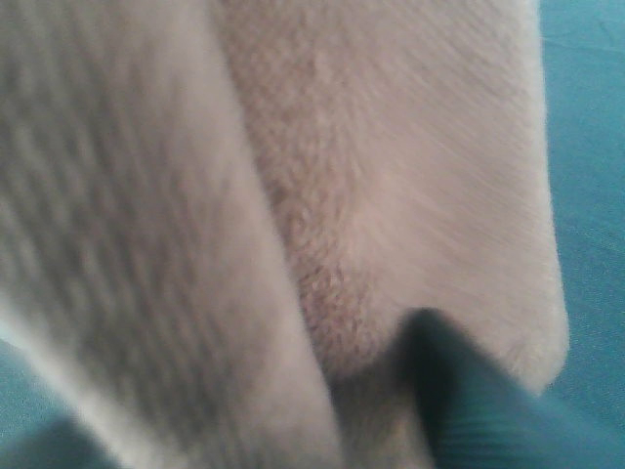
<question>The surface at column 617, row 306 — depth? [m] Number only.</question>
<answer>0.340</answer>
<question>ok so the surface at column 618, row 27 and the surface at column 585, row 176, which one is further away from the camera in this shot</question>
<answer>surface at column 618, row 27</answer>
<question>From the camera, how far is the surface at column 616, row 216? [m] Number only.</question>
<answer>0.390</answer>
